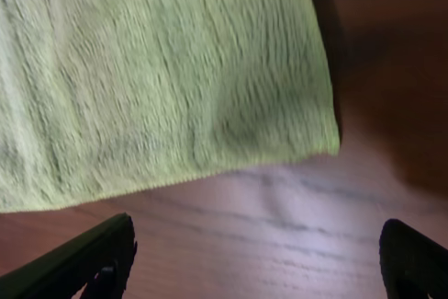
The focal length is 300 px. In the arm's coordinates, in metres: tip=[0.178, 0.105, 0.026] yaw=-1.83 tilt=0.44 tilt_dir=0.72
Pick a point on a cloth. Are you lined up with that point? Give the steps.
Cloth: pixel (146, 74)
Going straight down, the gripper lands at: (287, 197)
Gap right in the picture: about -0.073 m
Gap up in the picture: about 0.052 m
Picture right, in the arm's axes = (cos(yaw), sin(yaw)) = (cos(-1.83), sin(-1.83)) = (-0.256, -0.967)
Picture up, in the arm's axes = (-sin(yaw), cos(yaw)) = (0.967, -0.256)
Move = gap right * picture right + gap up * picture up = -0.073 * (-0.256, -0.967) + 0.052 * (0.967, -0.256) = (0.069, 0.057) m
Goal = tip + move = (0.178, 0.105) + (0.069, 0.057) = (0.247, 0.162) m
Length of the move = sqrt(0.069^2 + 0.057^2) = 0.089 m
Lined up (within 0.02 m)? 0.089 >= 0.02, so no
